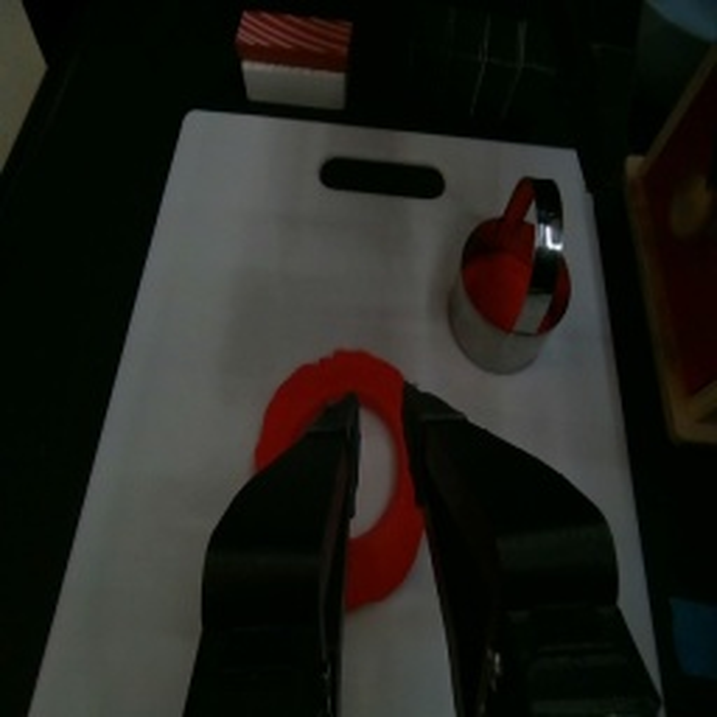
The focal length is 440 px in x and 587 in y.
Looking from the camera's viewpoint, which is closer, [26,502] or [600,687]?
[600,687]

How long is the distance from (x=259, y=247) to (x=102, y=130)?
5.23 inches

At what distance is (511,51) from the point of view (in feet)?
0.866

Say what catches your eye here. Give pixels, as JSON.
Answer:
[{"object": "excess dough", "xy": [315, 407]}]

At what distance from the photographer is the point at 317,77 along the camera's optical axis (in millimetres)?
281

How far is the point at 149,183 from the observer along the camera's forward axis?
0.277 metres

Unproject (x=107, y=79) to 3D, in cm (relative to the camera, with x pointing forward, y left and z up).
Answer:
(31.0, 18.0, 14.7)

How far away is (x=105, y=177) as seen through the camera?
0.910 ft

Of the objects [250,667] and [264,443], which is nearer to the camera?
[250,667]

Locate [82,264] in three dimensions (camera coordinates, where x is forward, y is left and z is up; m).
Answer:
(0.252, 0.161, 0.040)

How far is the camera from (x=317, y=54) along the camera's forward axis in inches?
10.68

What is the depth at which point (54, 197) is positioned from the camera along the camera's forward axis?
0.883 ft

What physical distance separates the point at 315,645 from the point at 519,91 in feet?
0.919

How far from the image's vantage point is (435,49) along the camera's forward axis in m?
0.268

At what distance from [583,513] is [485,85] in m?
0.253

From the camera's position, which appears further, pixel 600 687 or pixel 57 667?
pixel 57 667

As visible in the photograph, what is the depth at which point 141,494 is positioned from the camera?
20.7 cm

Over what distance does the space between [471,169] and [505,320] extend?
0.117 metres
